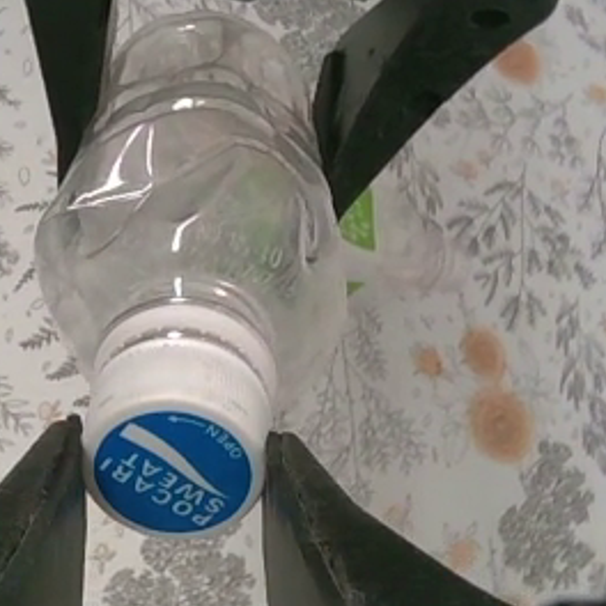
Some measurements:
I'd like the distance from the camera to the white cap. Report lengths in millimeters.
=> 136 millimeters
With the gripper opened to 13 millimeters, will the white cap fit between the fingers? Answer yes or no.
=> no
